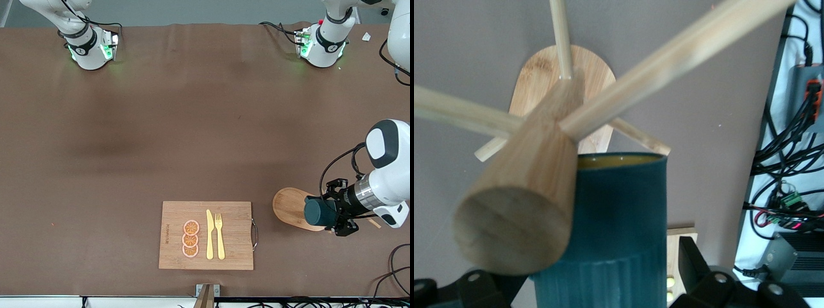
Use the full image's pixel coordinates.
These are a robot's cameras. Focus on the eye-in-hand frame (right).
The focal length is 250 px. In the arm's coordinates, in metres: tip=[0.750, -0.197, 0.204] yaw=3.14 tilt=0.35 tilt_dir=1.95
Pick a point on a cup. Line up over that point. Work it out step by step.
Cup: at (619, 224)
Spot straight below the gripper: (593, 145)
Error right in the image ≈ 0.005 m
Error up in the image ≈ 0.061 m (as if seen from straight overhead; perspective puts the point's pixel below the landing spot)
Image right, in the arm's axes = (cos(yaw), sin(yaw)) = (cos(3.14), sin(3.14)) = (-1.000, 0.002)
Image up, in the arm's axes = (-sin(yaw), cos(yaw)) = (-0.002, -1.000)
Move = error right · image right + error up · image up = 0.005 · (-1.000, 0.002) + 0.061 · (-0.002, -1.000) = (-0.005, -0.061) m
New position = tip + move = (0.750, -0.197) + (-0.005, -0.061) = (0.745, -0.258) m
Length of the move = √((-0.005)² + (-0.061)²) = 0.061 m
Lined up before the move (within 0.02 m)? 0.061 ≥ 0.02, so no
